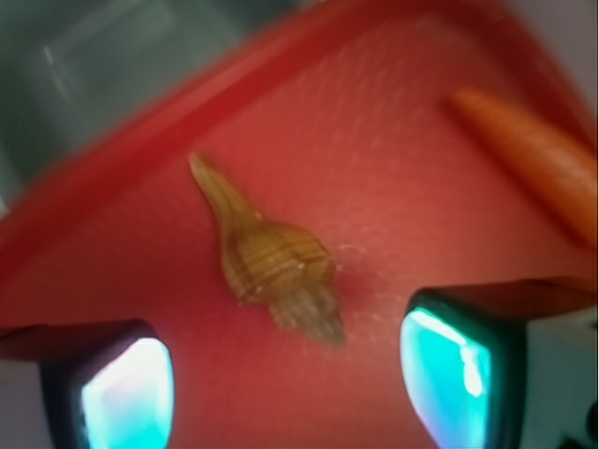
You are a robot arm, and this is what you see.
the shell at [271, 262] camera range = 8.9cm.
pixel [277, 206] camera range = 11.8cm.
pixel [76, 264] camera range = 11.4cm.
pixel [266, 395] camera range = 10.9cm.
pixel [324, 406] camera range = 10.8cm.
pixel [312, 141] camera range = 12.3cm.
